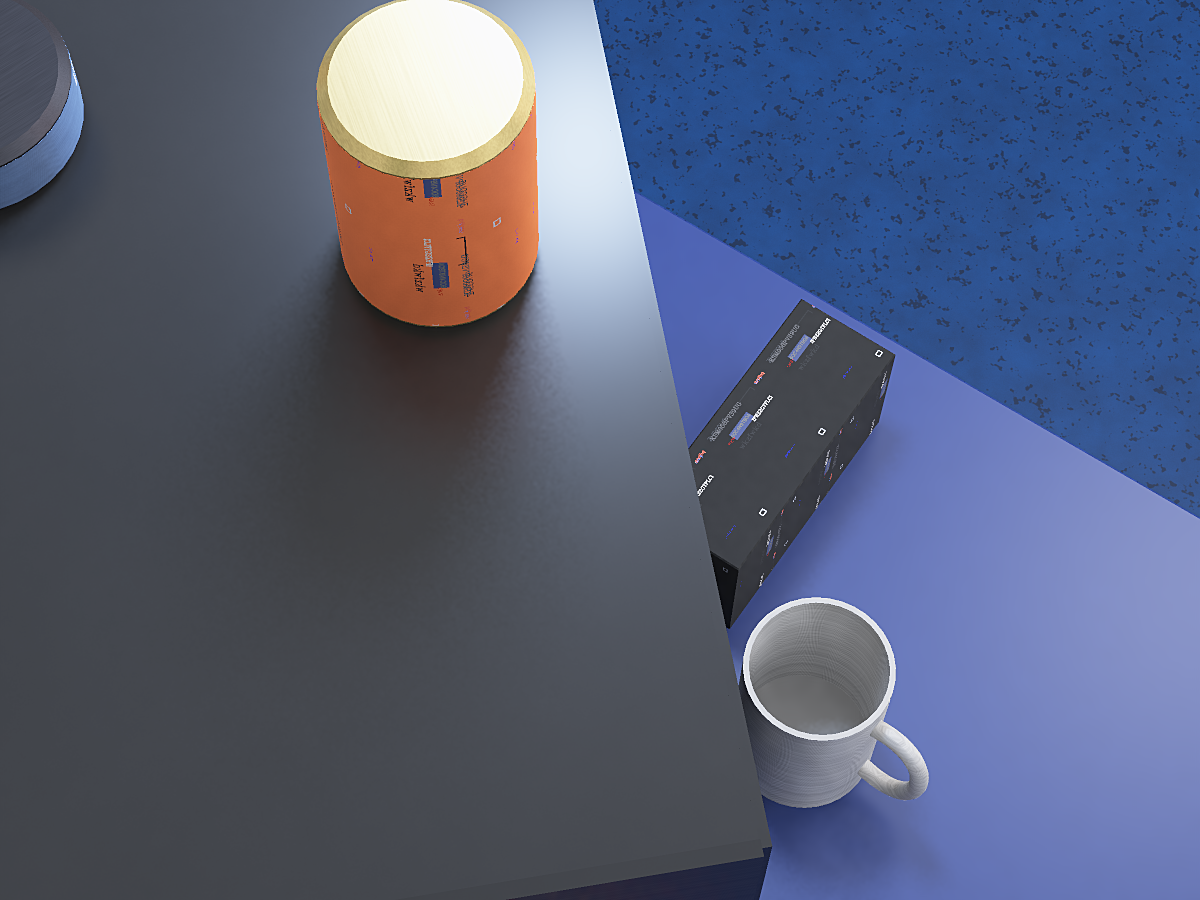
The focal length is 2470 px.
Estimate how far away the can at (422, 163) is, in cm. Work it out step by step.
Actual size ≈ 7.2 cm
Opposite edges: (327, 165), (536, 161)
Apparent size = sqrt((536 - 327)^2 + (165 - 161)^2) = 209 px
Distance = focal length * actual size / apparent size = 2470 * 7.2 / 209 = 85.1 cm
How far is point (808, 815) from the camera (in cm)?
135.8
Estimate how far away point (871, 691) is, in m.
1.34
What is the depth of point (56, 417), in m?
0.90
